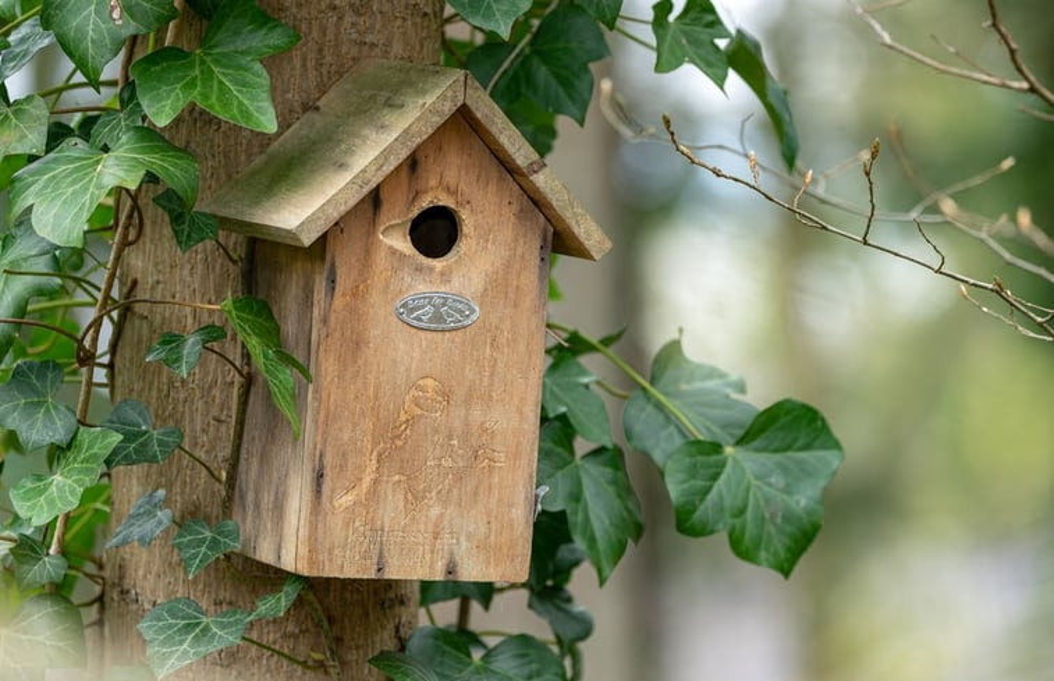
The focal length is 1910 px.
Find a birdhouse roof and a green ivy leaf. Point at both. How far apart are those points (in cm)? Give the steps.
Birdhouse roof: pixel (376, 151), depth ≈ 87.5 cm
Green ivy leaf: pixel (95, 178), depth ≈ 85.6 cm
Gap across the image ≈ 12.5 cm
Depth gap = 87.5 - 85.6 = 1.9 cm
Distance = √(gap across the image² + depth gap²) = √(12.5² + 1.9²) = 12.6 cm
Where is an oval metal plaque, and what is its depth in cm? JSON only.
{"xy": [437, 311], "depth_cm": 90.5}
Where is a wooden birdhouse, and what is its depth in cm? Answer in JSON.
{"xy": [401, 329], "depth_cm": 89.6}
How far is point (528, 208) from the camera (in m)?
0.931
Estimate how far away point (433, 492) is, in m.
0.907
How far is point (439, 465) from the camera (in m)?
0.909
